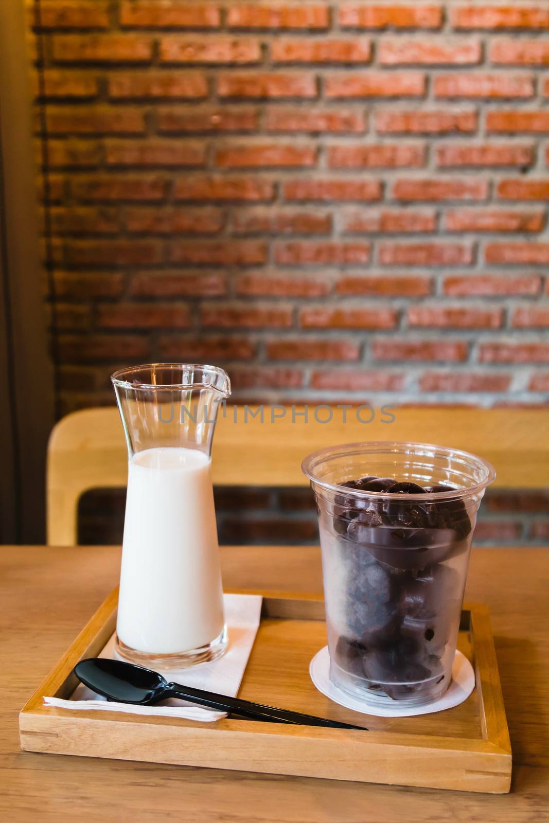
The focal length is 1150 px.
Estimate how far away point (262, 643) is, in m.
0.665
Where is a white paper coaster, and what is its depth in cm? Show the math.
Pixel: (356, 705)
Endpoints: (315, 685), (470, 692)
Size in the image = sqrt((470 - 315)**2 + (692 - 685)**2) = 155 px
Actual size ~ 8.2 cm
Depth = focal length * actual size / size in the image = 1150 * 8.2 / 155 = 60.8 cm
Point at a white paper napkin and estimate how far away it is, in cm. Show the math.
Pixel: (193, 675)
Endpoints: (47, 704), (254, 639)
Size in the image = sqrt((254 - 47)**2 + (704 - 639)**2) = 217 px
Actual size ~ 11.7 cm
Depth = focal length * actual size / size in the image = 1150 * 11.7 / 217 = 62.0 cm
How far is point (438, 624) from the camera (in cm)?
58.3
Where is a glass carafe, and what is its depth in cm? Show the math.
Pixel: (170, 516)
Endpoints: (170, 363), (170, 666)
Size in the image = 666 - 363 = 303 px
Actual size ~ 16.5 cm
Depth = focal length * actual size / size in the image = 1150 * 16.5 / 303 = 62.6 cm
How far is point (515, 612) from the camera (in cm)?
72.3
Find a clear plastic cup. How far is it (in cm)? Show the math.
Pixel: (396, 564)
Endpoints: (388, 704), (399, 443)
Size in the image = sqrt((399 - 388)**2 + (704 - 443)**2) = 261 px
Actual size ~ 13.2 cm
Depth = focal length * actual size / size in the image = 1150 * 13.2 / 261 = 58.2 cm
